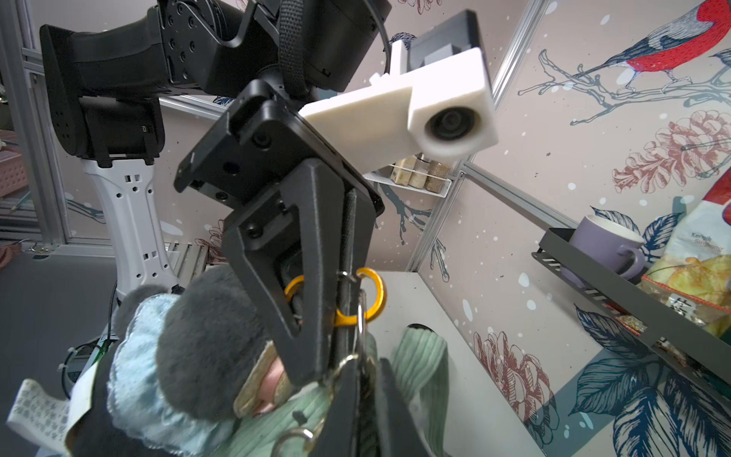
Query: For this photo, is pixel (428,147) or pixel (473,405) closer to the camera? Reply in plain English.
Result: Pixel (428,147), by the look of it.
Query: What's the camera's distance to pixel (334,169)? No need to be exact. Reply in plain English.
Result: It's roughly 13cm from the lens.
Query: How far apart are pixel (473,405) and pixel (360,117) in real space, point to point? No need to be exact. Reply in plain English.
Result: Around 70cm.
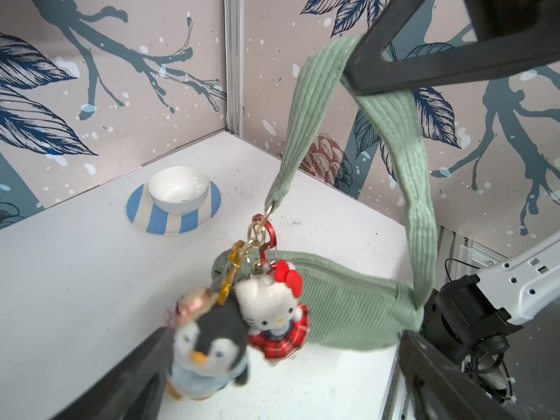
Query: For this photo, is pixel (65,379) or pixel (11,292) closer to the camera? Reply in plain English.
Result: Pixel (65,379), by the look of it.
Query: What's the camera's distance to pixel (287,78)? No need to be exact. Reply in plain English.
Result: It's roughly 68cm from the lens.
Query: How far apart are pixel (362,406) and pixel (530,139) in real space, point to point? No need to be exact. Reply in plain English.
Result: Around 55cm.
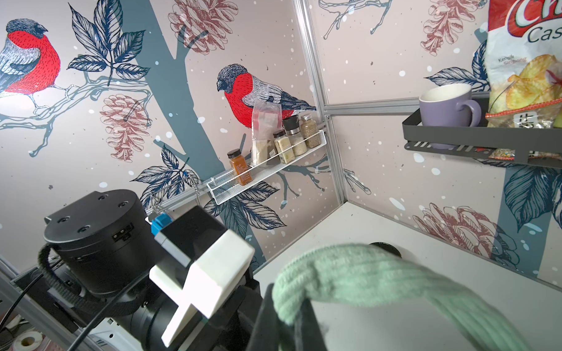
Query: For this photo, is pixel (143,301) or pixel (475,129) closer to the camera? Reply in plain English.
Result: Pixel (143,301), by the look of it.
Query: What's the camera's distance to pixel (327,203)? No need to be exact. Reply in plain English.
Result: It's roughly 102cm from the lens.
Query: How far apart are pixel (361,94) and pixel (475,129) in real space, point to point? No need to be exact. Reply in plain English.
Result: Around 41cm.
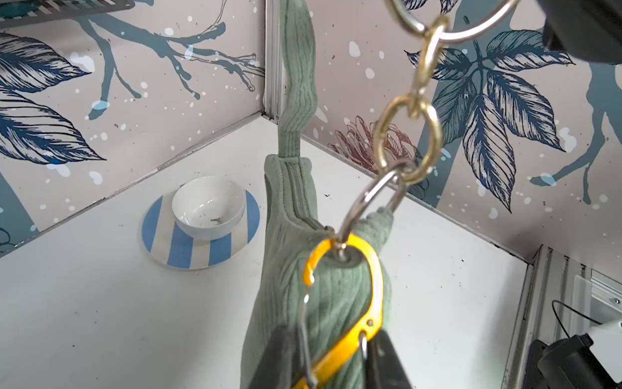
Query: For this photo, is pixel (487,177) or pixel (415,290) closer to the camera? Reply in plain English.
Result: Pixel (415,290), by the look of it.
Query: What's the camera's distance to pixel (178,228)? No need to be exact. Reply in plain English.
Result: It's roughly 63cm from the lens.
Query: How far apart are pixel (235,30) and pixel (164,265) in real space, point to point? No need to be exact. Reply in plain English.
Result: Around 52cm.
